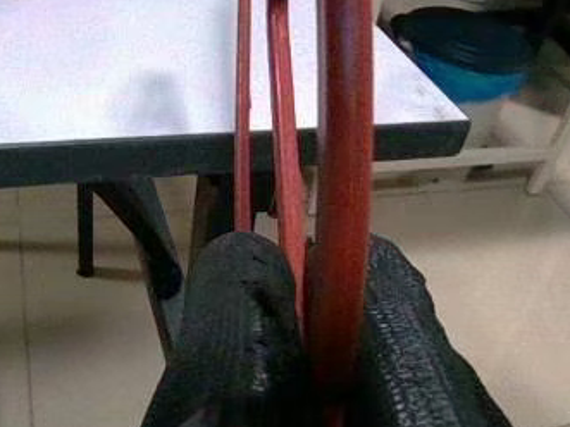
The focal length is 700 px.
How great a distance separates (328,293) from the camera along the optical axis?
0.063 meters

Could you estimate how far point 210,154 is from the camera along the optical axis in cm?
23.9

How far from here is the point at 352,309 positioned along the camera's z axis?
6.3cm

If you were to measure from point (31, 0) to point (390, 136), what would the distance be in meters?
0.158

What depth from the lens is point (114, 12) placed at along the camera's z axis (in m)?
0.285

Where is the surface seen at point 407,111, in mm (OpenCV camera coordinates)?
(47, -40, 274)

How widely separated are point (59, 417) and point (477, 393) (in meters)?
0.961

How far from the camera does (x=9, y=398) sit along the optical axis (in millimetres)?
935

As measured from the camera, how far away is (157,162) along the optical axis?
23.4cm

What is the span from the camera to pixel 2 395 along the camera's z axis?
0.936 meters

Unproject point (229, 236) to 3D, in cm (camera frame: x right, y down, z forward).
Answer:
(-0.7, 0.3, 8.2)

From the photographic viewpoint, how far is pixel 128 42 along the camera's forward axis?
0.269 meters

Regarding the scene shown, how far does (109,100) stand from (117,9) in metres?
0.068

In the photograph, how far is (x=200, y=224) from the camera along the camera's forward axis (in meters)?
0.337

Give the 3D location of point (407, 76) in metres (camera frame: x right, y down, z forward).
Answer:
(0.050, -0.057, 0.293)

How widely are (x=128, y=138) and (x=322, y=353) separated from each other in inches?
6.81
